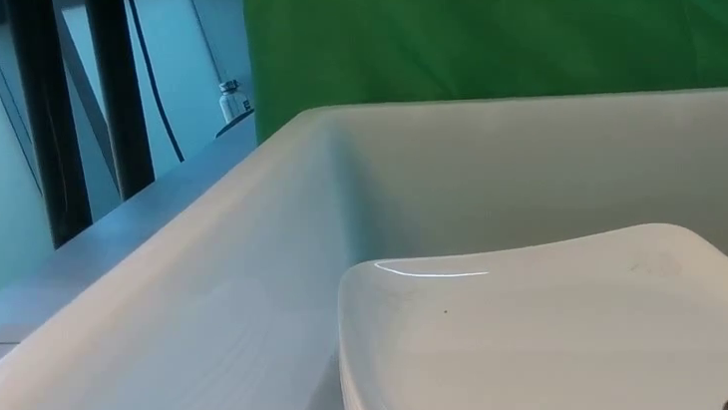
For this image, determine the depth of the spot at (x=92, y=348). ~32.4 cm
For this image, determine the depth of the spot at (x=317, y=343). ~55.9 cm
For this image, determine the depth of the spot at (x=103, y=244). ~83.7 cm
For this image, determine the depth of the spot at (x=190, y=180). ~96.2 cm
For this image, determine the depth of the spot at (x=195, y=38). ~266.4 cm
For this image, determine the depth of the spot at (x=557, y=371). ~44.3 cm
